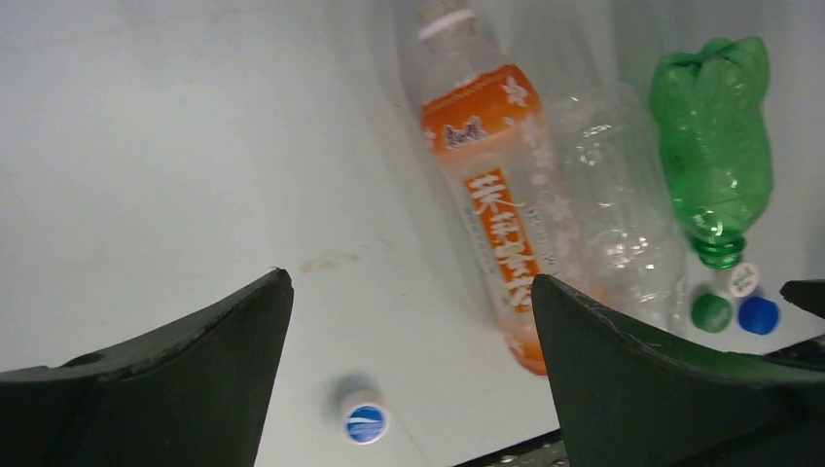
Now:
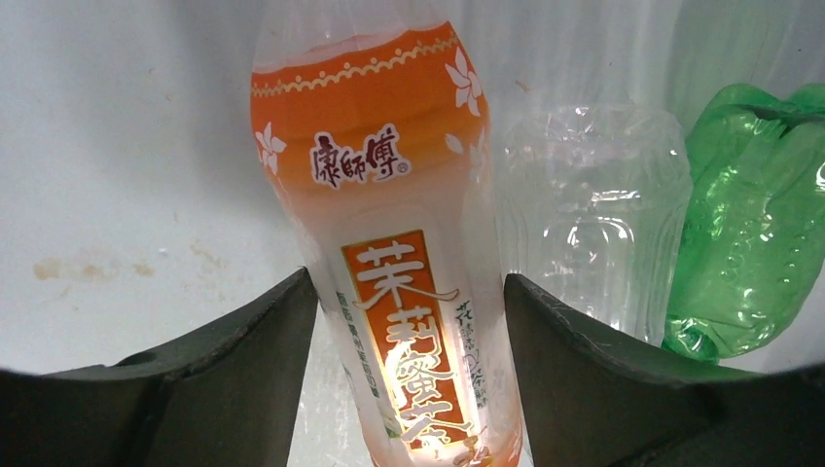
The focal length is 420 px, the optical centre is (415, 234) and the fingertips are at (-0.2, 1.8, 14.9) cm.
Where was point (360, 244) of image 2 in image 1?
[471, 178]
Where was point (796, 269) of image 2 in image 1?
[749, 143]
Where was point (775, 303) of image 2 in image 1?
[749, 172]
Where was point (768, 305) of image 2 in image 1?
[742, 174]
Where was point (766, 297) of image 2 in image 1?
[739, 169]
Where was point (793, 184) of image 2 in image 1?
[716, 94]
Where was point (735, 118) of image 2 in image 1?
[668, 72]
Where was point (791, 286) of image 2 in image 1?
[752, 156]
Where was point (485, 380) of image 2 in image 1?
[556, 260]
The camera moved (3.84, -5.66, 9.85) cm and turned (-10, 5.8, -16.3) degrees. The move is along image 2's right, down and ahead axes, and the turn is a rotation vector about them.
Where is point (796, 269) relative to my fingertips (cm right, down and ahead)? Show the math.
In image 1: (749, 143)
Lens distortion: small
Corrected for the turn = (749, 143) rotated by (10, -5.8, 16.3) degrees = (715, 164)
Shift in y = 164 - 269 = -105 px
Pixels from centre = 164 - 234 = -70 px
Depth = (focal length * move down - pixels from centre * move ahead) / shift = (420 * (-5.66) - (-70) * 9.85) / (-105) = (-2377.2 - (-689.5)) / (-105) = -1687.7 / (-105) = 16.1 cm
Right of the camera ~ 14.8 cm
Down from the camera ~ 1.4 cm
From the fingertips = (right, down, depth) - fingertips = (14.8, 1.4, 16.1) - (-0.2, 1.8, 14.9) = (15.0, -0.4, 1.2) cm
If I closed now, would that point be between the fingertips? no
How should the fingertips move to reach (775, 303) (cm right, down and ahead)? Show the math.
In image 1: (749, 172)
Lens distortion: small
Corrected for the turn = (749, 172) rotated by (10, -5.8, 16.3) degrees = (704, 190)
Shift in y = 190 - 303 = -113 px
Pixels from centre = 190 - 234 = -44 px
Depth = (focal length * move down - pixels from centre * move ahead) / shift = (420 * (-5.66) - (-44) * 9.85) / (-113) = (-2377.2 - (-433.4)) / (-113) = -1943.8 / (-113) = 17.2 cm
Right of the camera ~ 15.0 cm
Down from the camera ~ 2.9 cm
From the fingertips = (right, down, depth) - fingertips = (15.0, 2.9, 17.2) - (-0.2, 1.8, 14.9) = (15.2, 1.1, 2.3) cm
If I closed now, would that point be between the fingertips? no
